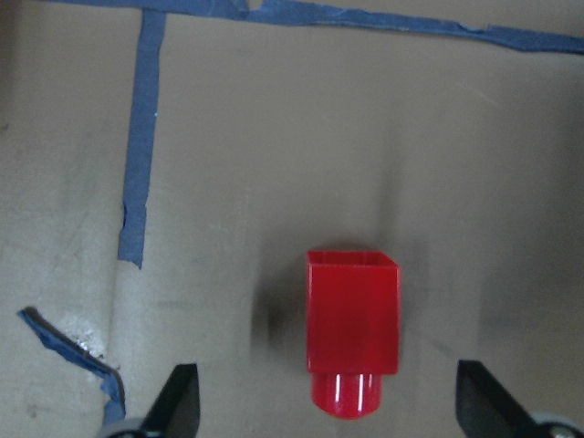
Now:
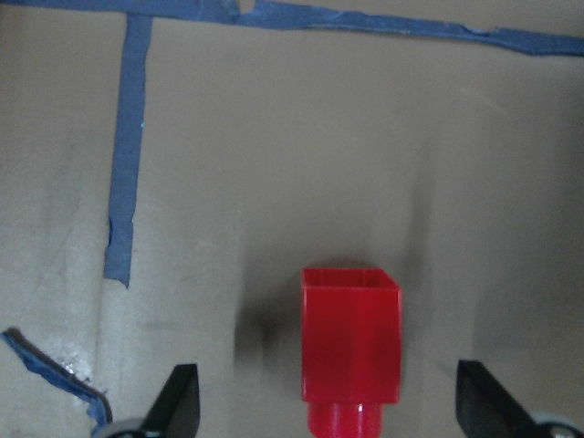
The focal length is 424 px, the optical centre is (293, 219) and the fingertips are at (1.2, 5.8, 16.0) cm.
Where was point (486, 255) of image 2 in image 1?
[481, 239]
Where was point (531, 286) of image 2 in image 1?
[523, 269]
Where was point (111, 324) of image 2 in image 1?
[125, 303]
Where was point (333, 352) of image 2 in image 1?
[336, 326]
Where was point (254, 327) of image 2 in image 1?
[261, 305]
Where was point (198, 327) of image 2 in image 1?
[207, 306]
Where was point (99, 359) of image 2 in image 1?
[113, 337]
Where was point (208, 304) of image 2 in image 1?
[217, 284]
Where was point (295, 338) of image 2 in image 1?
[300, 316]
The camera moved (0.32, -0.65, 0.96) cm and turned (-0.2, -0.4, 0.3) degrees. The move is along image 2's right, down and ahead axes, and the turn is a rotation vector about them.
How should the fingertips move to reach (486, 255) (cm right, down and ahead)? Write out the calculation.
Same point in image 1: (481, 239)
Lens distortion: small
Without the rotation = (481, 239) rotated by (0.2, 0.4, -0.3) degrees = (485, 237)
Shift in y = 237 − 255 = -18 px
Pixels from centre = 237 − 219 = 18 px
Depth = (focal length × move down − pixels from centre × move ahead) / shift = (424 × (-0.65) − 18 × 0.96) / (-18) = (-275.6 − 17.28) / (-18) = -292.88 / (-18) = 16.3 cm
Right of the camera = (x − centre x) × depth / focal length = (486 − 293) × 16.3 / 424 = 7.4 cm
Down from the camera = (y − centre y) × depth / focal length = (255 − 219) × 16.3 / 424 = 1.4 cm
Offset = (right, down, depth) − fingertips = (7.4, 1.4, 16.3) − (1.2, 5.8, 16.0) = (6.2, -4.4, 0.3) cm
Between the fingers? no
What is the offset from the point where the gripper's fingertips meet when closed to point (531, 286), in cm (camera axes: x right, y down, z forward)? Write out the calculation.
Same point in image 1: (523, 269)
Lens distortion: small
Without the rotation = (523, 269) rotated by (0.2, 0.4, -0.3) degrees = (527, 266)
Shift in y = 266 − 286 = -20 px
Pixels from centre = 266 − 219 = 47 px
Depth = (focal length × move down − pixels from centre × move ahead) / shift = (424 × (-0.65) − 47 × 0.96) / (-20) = (-275.6 − 45.12) / (-20) = -320.72 / (-20) = 16.0 cm
Right of the camera = (x − centre x) × depth / focal length = (531 − 293) × 16.0 / 424 = 9.0 cm
Down from the camera = (y − centre y) × depth / focal length = (286 − 219) × 16.0 / 424 = 2.5 cm
Offset = (right, down, depth) − fingertips = (9.0, 2.5, 16.0) − (1.2, 5.8, 16.0) = (7.8, -3.3, 0.0) cm
Between the fingers? no
